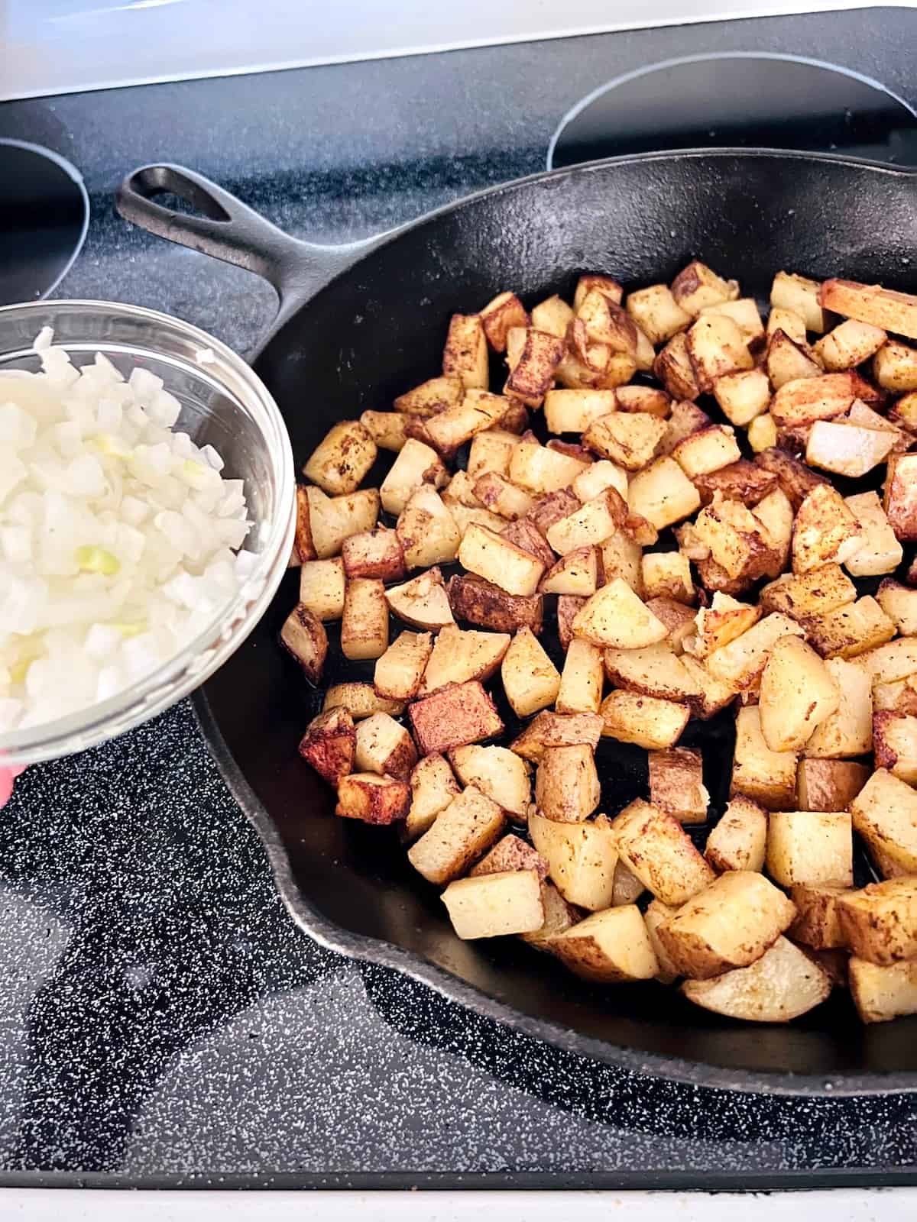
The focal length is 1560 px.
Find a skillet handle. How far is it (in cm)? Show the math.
Location: (230, 231)
Opposite edges: (122, 182), (330, 278)
Span in the image = √((330 - 122)² + (278 - 182)²) = 229 px
Physical span ≈ 8.5 cm
Depth = focal length × physical span / span in the image = 1560 × 8.5 / 229 = 57.9 cm
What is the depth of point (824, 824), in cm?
51.9
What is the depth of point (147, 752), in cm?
57.0
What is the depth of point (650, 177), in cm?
63.2
